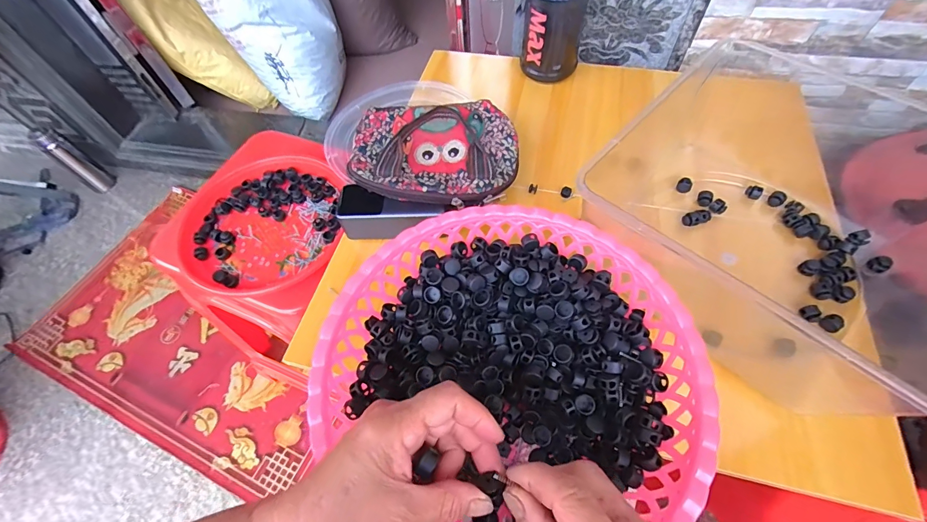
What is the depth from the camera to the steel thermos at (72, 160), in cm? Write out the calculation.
Opposite edges: (33, 128), (111, 188)
Actual size parallel to the image plane ≈ 29.9 cm
Apparent size = √((111 − 33)² + (188 − 128)²) = 98 px
Focal length ≈ 390 px
Depth = focal length × actual size / apparent size = 390 × 29.9 / 98 = 119.0 cm
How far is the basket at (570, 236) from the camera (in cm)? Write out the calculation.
Opposite edges: (309, 373), (712, 373)
Actual size parallel to the image plane ≈ 35.3 cm
Apparent size = 712 − 309 = 403 px
Depth = focal length × actual size / apparent size = 390 × 35.3 / 403 = 34.2 cm
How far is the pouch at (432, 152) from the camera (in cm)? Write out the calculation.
Opposite edges: (347, 162), (519, 151)
Actual size parallel to the image plane ≈ 21.6 cm
Apparent size = √((519 − 347)² + (162 − 151)²) = 172 px
Depth = focal length × actual size / apparent size = 390 × 21.6 / 172 = 49.0 cm
